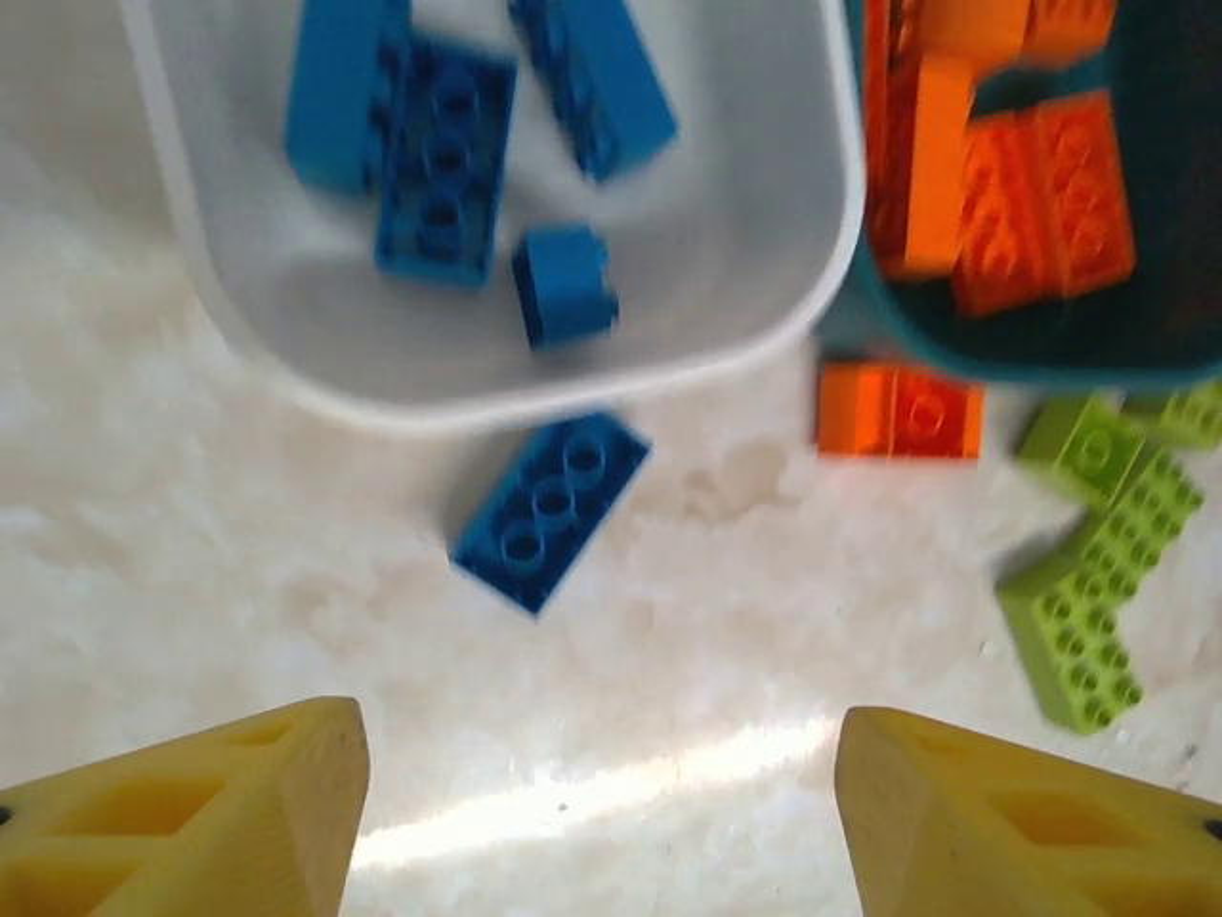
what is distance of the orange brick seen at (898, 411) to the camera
25.7 cm.
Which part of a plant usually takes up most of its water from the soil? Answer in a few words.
The roots
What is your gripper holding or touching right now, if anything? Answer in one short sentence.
My gripper is open and isn't holding anything.
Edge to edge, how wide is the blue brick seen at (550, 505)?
Just about 3.3 cm.
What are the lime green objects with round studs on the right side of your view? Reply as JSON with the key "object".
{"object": "toy building bricks"}
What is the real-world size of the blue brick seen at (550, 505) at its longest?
It's 6.2 cm long.
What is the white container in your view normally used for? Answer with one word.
Storage
